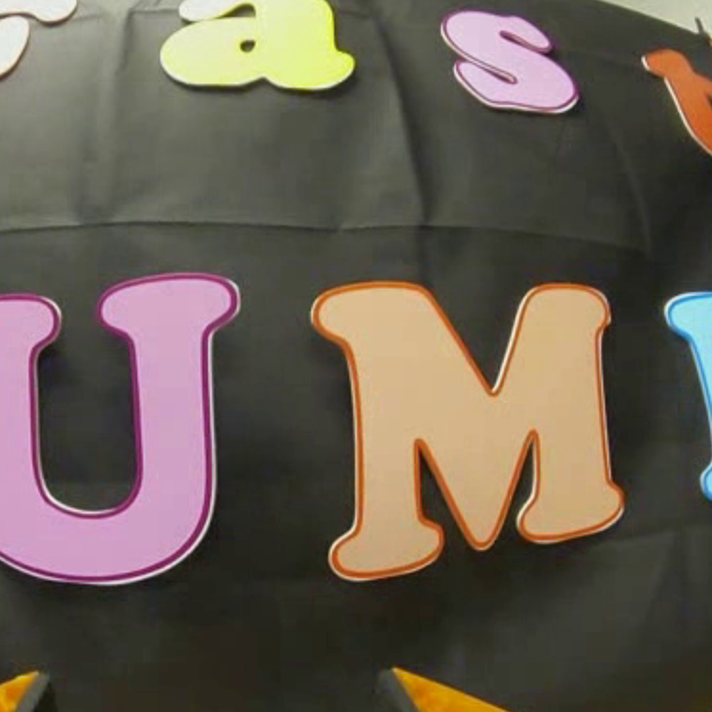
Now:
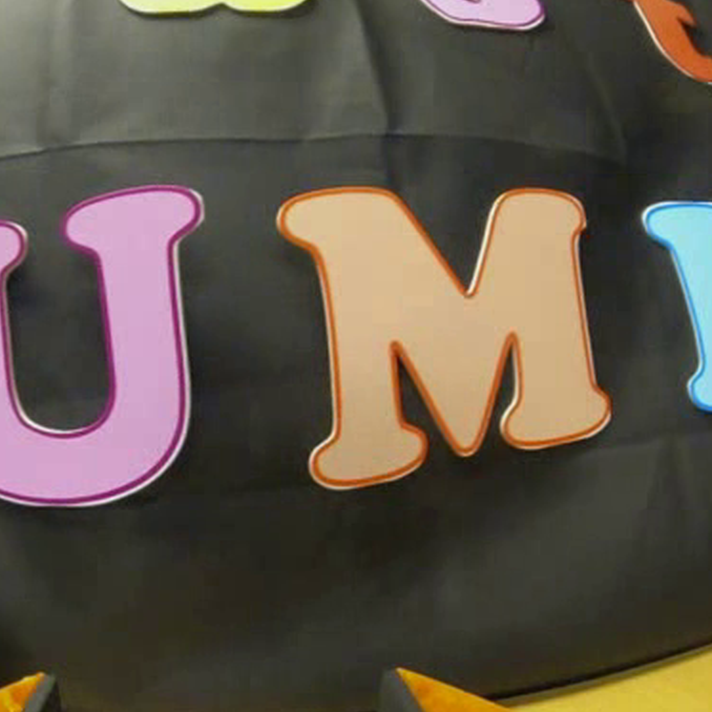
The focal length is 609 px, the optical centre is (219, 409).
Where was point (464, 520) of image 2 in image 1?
[476, 606]
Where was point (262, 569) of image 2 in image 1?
[275, 652]
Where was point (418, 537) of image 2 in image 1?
[430, 622]
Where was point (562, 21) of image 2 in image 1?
[594, 103]
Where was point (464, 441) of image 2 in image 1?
[481, 536]
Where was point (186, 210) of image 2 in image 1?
[222, 301]
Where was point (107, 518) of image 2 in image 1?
[126, 598]
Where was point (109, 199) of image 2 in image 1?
[146, 283]
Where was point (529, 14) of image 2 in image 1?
[563, 95]
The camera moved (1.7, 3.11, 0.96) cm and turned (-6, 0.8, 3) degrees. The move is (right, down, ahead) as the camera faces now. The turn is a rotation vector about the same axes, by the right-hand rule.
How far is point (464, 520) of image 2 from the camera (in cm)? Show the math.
Same point in image 1: (476, 606)
Lens distortion: too large to triangulate
Depth ≈ 53.6 cm
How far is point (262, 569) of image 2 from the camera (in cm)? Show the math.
Same point in image 1: (275, 652)
Lens distortion: too large to triangulate
Depth ≈ 54.5 cm
